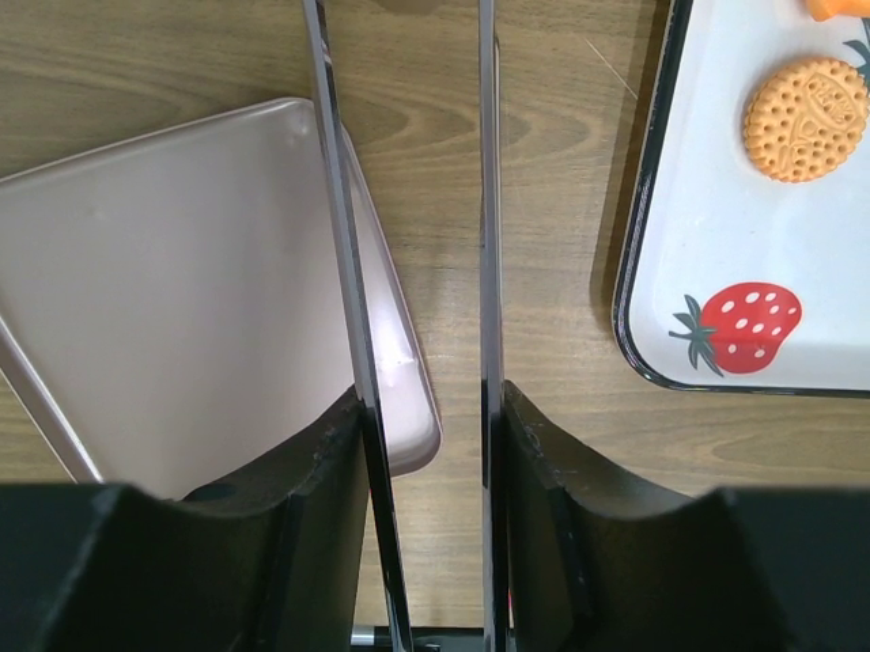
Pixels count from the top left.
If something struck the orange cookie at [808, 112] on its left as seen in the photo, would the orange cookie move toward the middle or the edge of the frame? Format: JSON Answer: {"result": "the edge"}
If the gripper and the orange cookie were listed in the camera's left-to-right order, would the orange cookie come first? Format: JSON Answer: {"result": "no"}
